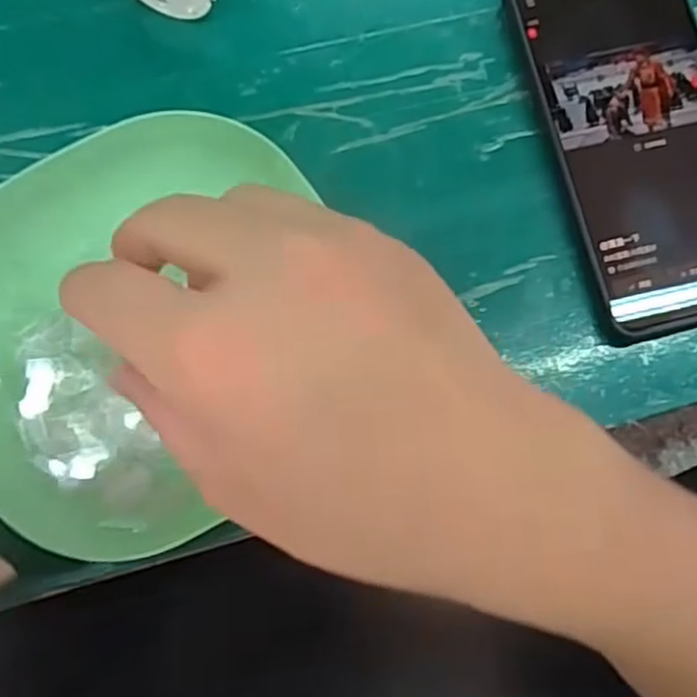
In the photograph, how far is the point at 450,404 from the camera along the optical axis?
177 mm

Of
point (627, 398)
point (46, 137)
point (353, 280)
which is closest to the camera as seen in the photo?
point (353, 280)

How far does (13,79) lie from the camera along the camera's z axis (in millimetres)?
302

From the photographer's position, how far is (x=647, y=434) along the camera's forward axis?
39.09 inches

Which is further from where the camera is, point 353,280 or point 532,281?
point 532,281

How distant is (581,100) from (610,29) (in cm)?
3.6

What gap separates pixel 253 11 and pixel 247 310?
0.654ft

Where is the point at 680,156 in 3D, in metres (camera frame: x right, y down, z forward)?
(0.136, -0.079, 0.271)

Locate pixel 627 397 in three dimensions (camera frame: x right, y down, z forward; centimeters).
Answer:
(10.9, 1.8, 26.7)

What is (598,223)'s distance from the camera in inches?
10.51

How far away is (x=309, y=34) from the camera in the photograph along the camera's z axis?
29.9 centimetres

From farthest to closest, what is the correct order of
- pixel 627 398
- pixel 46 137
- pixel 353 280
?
pixel 46 137 → pixel 627 398 → pixel 353 280

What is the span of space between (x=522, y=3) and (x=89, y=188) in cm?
19.1

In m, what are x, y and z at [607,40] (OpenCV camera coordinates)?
(0.110, -0.130, 0.278)

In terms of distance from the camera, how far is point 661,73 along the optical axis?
10.86 inches

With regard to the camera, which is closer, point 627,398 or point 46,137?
point 627,398

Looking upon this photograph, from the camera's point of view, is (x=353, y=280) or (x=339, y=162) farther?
(x=339, y=162)

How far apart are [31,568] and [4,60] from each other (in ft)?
0.669

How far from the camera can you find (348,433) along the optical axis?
0.554ft

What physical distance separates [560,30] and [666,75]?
48 mm

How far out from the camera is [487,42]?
0.967 feet

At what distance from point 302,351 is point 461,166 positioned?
0.513 feet

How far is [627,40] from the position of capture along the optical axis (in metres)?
0.278
